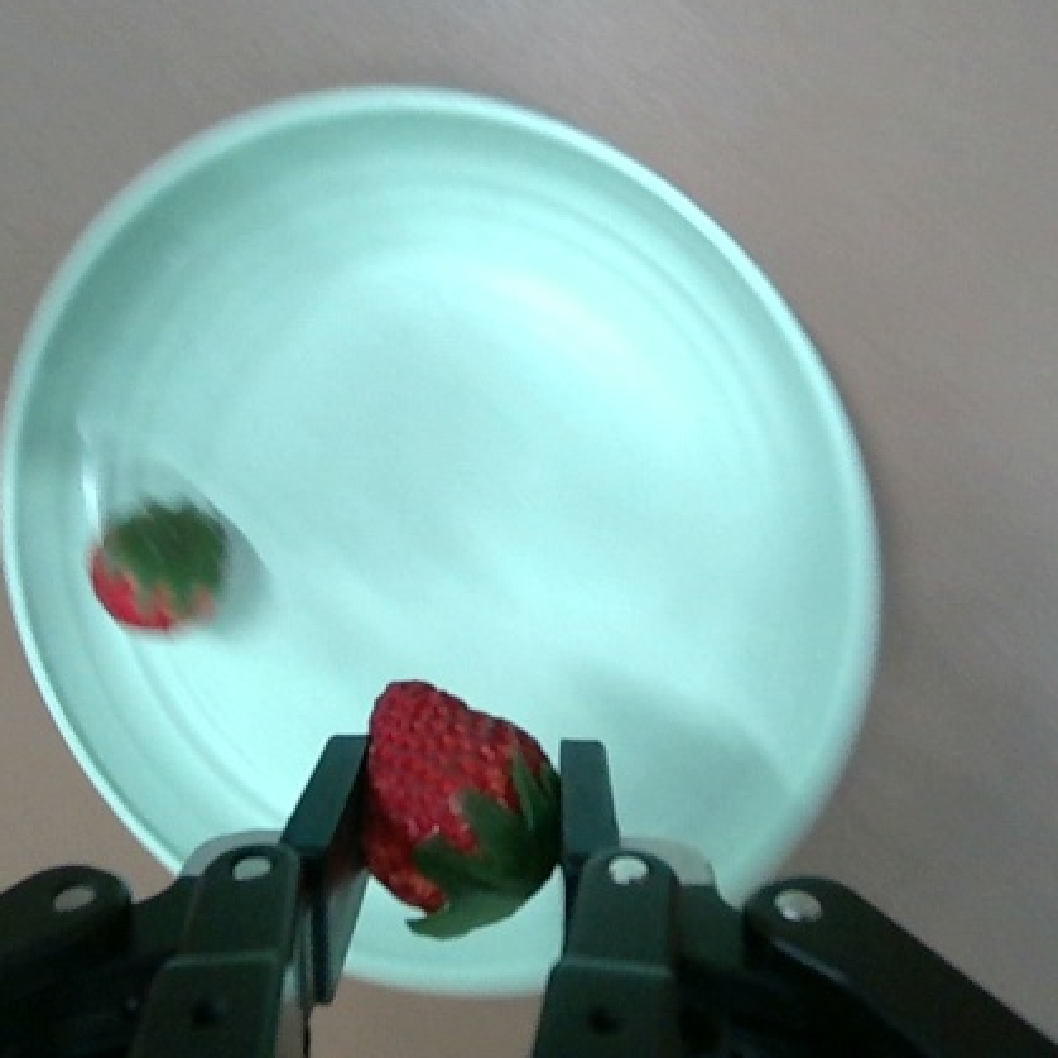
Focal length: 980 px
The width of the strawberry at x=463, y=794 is 2.9 cm.
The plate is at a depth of 22.4 cm.
